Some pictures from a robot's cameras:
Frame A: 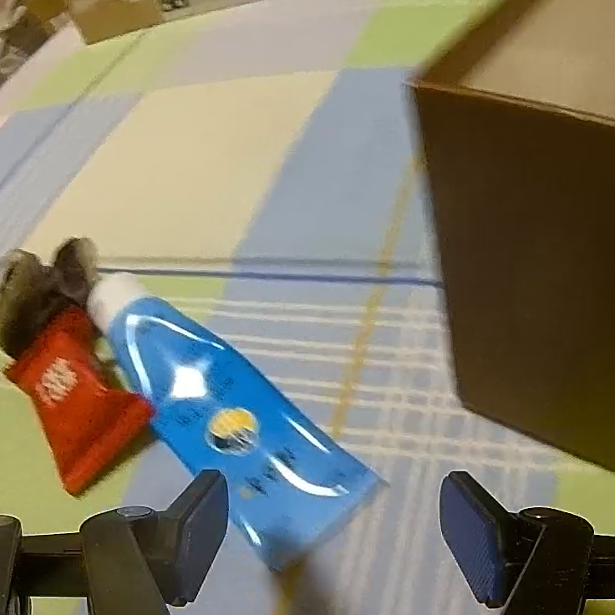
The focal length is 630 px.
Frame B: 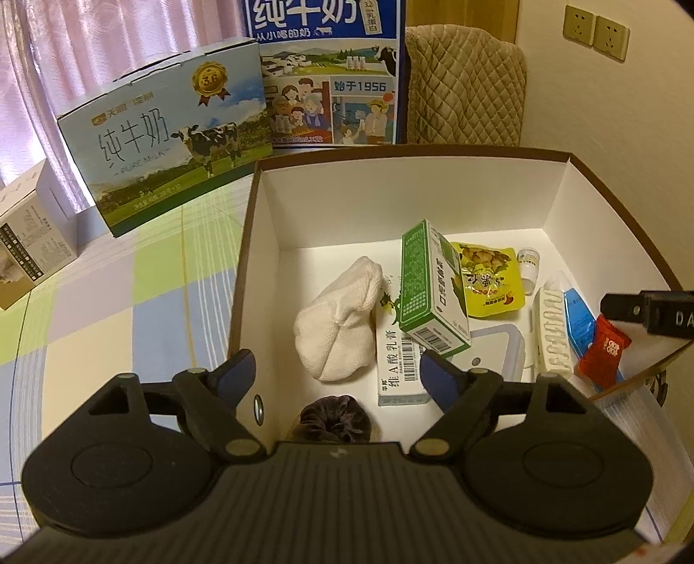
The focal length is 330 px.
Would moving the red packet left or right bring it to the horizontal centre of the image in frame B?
Left.
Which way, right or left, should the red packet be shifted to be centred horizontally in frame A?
Right.
